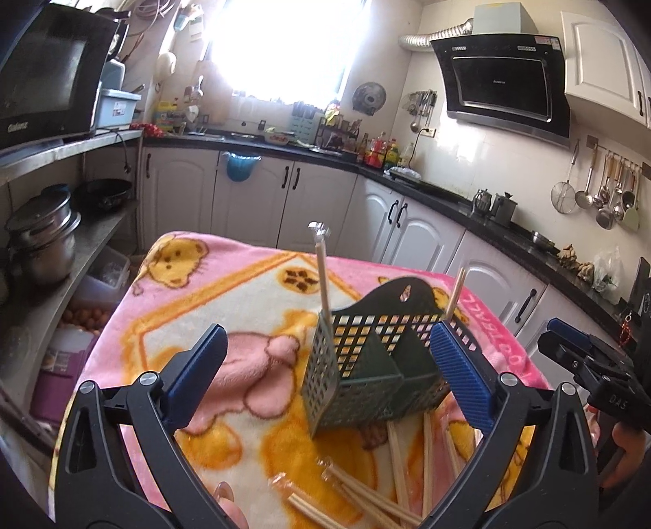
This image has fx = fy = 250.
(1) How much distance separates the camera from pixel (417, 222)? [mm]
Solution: 1072 mm
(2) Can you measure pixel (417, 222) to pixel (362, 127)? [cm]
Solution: 119.4 cm
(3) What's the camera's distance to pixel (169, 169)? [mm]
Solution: 1029 mm
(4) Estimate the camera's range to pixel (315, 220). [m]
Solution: 1.529 m
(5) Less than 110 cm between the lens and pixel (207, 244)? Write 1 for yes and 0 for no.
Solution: 1
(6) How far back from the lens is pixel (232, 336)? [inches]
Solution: 12.3 in
